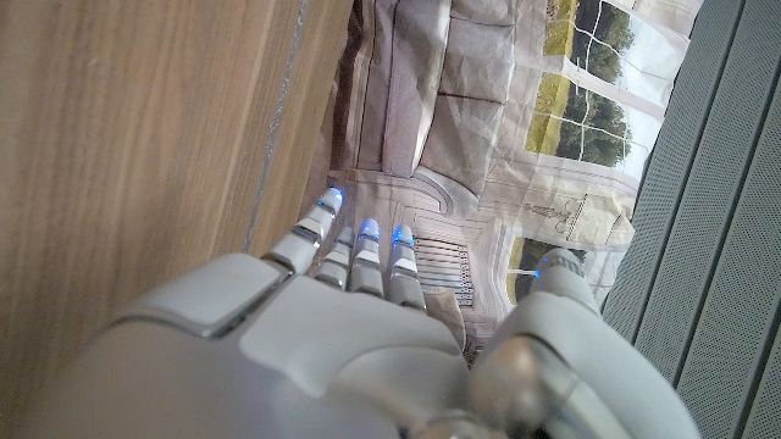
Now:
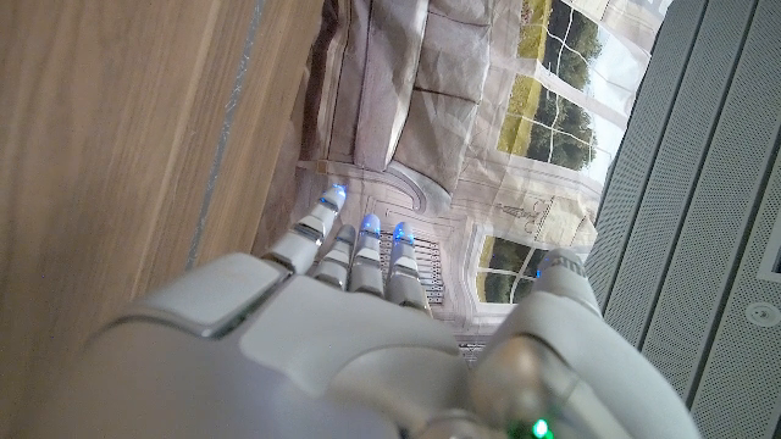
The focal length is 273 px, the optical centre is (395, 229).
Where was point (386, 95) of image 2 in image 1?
[411, 103]
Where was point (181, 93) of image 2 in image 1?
[236, 120]
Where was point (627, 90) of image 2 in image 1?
[664, 79]
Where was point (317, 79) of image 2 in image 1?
[345, 92]
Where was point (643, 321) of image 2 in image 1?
[689, 322]
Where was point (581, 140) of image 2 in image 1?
[614, 135]
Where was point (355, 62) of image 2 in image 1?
[381, 73]
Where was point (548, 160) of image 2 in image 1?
[579, 157]
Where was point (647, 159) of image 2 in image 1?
[688, 148]
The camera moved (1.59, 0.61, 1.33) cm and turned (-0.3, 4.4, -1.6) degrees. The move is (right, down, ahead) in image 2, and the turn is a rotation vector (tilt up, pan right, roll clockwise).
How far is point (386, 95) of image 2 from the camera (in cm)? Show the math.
Same point in image 1: (411, 103)
Lens distortion: small, but non-square pixels can throw off triangulation
Depth ≈ 59.3 cm
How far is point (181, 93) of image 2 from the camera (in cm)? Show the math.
Same point in image 1: (236, 120)
Lens distortion: small, but non-square pixels can throw off triangulation
Depth ≈ 23.8 cm
